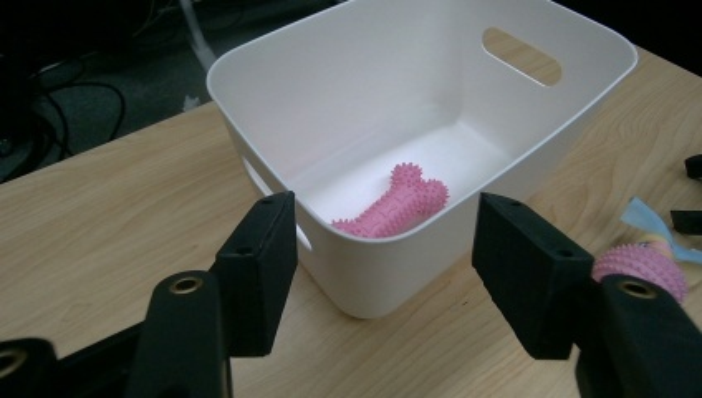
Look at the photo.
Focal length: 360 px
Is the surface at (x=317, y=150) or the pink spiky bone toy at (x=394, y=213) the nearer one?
pink spiky bone toy at (x=394, y=213)

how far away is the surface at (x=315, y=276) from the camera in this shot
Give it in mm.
267

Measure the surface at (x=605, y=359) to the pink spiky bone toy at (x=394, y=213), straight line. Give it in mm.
237

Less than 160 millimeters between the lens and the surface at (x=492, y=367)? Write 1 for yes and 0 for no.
0

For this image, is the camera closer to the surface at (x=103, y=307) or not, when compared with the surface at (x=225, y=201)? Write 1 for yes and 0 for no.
1

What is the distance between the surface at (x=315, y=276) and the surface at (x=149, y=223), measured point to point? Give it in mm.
178

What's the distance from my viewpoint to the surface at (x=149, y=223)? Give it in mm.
333

